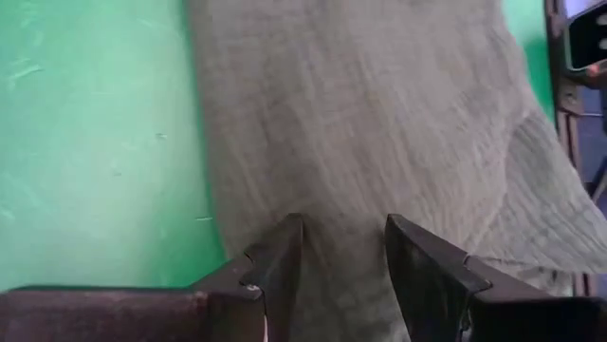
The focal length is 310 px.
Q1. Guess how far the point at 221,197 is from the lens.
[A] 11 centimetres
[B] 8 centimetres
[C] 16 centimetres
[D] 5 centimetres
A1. [A] 11 centimetres

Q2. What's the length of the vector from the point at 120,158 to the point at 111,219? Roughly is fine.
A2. 2 centimetres.

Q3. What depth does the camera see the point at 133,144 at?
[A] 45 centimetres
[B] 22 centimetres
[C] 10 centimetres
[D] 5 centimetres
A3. [C] 10 centimetres

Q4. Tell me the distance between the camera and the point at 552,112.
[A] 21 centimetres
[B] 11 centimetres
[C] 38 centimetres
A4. [A] 21 centimetres

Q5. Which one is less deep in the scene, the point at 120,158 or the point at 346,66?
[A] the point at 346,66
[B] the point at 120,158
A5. [B] the point at 120,158

